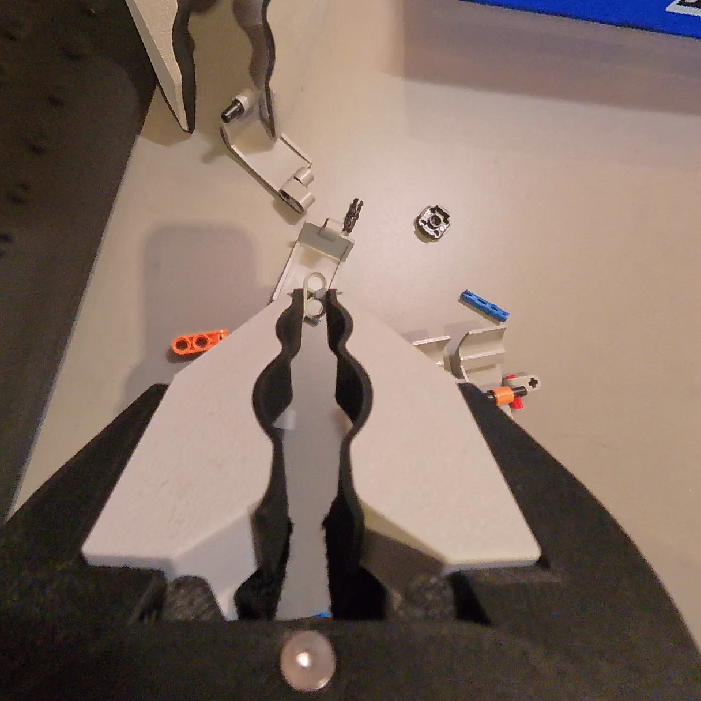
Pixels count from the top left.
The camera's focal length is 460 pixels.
[request] depth from camera for the spot at (623,206)
I need it in cm. Round it.
[reply] 26 centimeters
[request] closest to cam between the spot at (656,30) and the spot at (596,608)?
[reply] The spot at (596,608)
[request] How far from the camera would you say the spot at (143,93) is, in cm? Round it.
[reply] 20 centimeters
[request] I need to know: is the spot at (128,530) nearer the camera than the spot at (46,283) is?
[reply] Yep
[request] Guess how far the spot at (201,441) is from the lens. I need it in cm. Round it.
[reply] 8 centimeters
[request] Now find how far the spot at (143,93) is from the spot at (128,530). I need it in cm. Round it.
[reply] 20 centimeters
